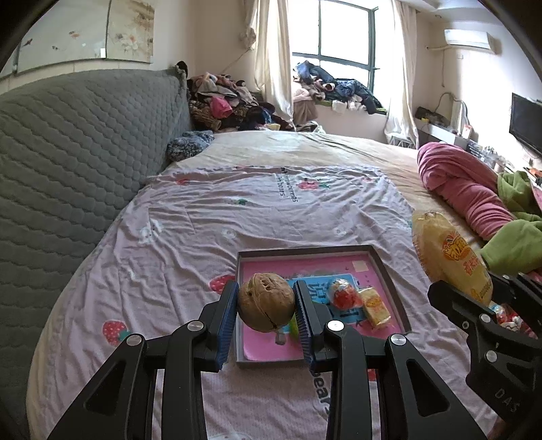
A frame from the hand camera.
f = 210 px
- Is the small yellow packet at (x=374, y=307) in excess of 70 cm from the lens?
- no
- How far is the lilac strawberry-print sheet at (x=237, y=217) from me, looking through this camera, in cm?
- It's 55.4 cm away.
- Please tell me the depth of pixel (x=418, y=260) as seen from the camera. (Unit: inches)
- Around 16.9 in.
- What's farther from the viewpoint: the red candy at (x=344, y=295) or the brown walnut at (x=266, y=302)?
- The red candy is deeper.
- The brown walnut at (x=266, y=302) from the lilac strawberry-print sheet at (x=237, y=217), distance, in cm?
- About 46.7 cm apart.
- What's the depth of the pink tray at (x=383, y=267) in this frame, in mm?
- It's roughly 394 mm from the lens.
